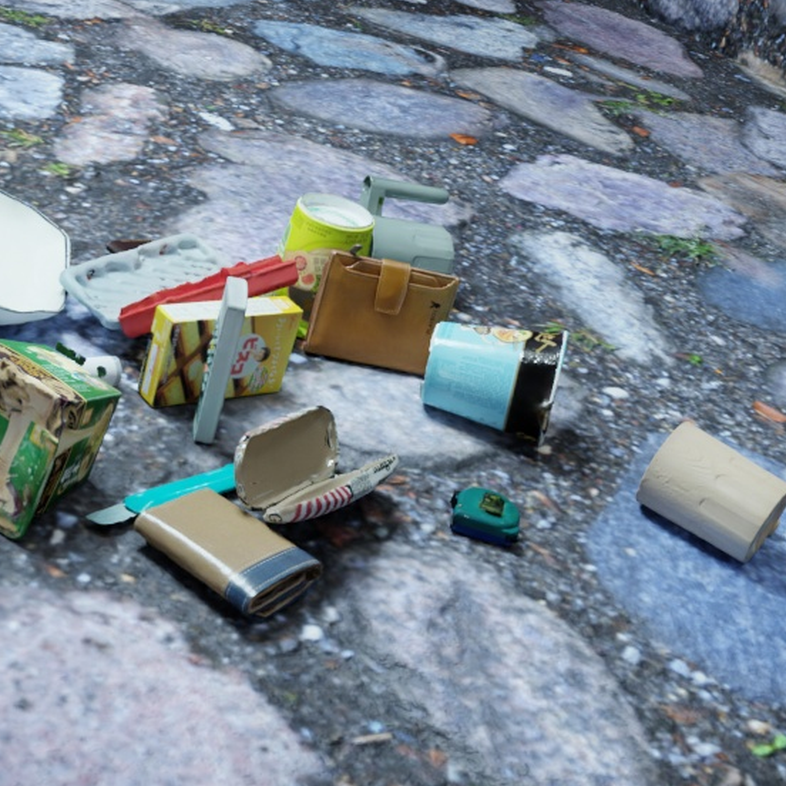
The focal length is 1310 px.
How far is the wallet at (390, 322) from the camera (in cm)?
126.6
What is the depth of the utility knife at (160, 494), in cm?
100.7
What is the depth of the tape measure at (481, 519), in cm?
107.3
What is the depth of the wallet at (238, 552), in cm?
94.2
